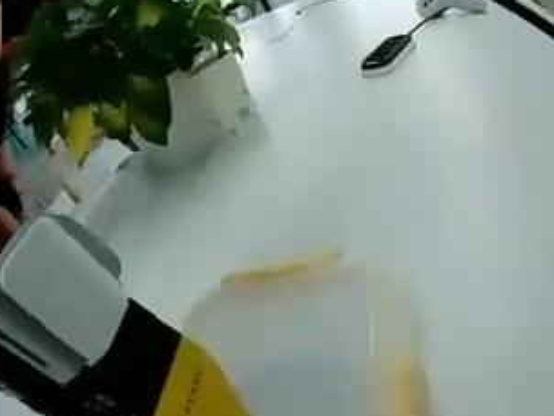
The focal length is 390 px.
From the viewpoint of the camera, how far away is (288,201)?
0.350 metres

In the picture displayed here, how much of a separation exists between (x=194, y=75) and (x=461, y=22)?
16.49 inches

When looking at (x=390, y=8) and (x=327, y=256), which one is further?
(x=390, y=8)

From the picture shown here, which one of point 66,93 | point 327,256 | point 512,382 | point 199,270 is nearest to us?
point 512,382

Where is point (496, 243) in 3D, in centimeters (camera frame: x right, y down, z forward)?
(13.5, 1.8, 21.1)

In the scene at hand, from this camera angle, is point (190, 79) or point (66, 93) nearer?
point (66, 93)

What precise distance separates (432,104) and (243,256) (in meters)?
0.240

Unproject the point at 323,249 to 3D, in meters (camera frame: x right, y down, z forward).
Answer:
(0.034, 0.030, 0.282)

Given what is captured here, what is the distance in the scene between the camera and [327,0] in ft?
3.889

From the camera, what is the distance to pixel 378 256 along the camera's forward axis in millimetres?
252

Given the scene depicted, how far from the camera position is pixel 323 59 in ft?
2.081

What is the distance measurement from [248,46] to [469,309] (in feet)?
3.428

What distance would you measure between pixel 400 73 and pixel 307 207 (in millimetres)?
247

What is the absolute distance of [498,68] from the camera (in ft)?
1.217

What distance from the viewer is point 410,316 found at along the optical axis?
0.674 feet

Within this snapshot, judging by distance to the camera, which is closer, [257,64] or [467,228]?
[467,228]

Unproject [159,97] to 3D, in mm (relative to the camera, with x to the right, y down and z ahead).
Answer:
(-143, -135, 439)

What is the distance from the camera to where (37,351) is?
0.070 metres

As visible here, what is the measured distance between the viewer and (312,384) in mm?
203

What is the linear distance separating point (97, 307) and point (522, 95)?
0.386 m

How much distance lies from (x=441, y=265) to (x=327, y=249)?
0.088 m

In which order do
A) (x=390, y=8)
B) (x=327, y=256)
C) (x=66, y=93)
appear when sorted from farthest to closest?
1. (x=390, y=8)
2. (x=66, y=93)
3. (x=327, y=256)

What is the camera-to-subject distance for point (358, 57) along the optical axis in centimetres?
57.0
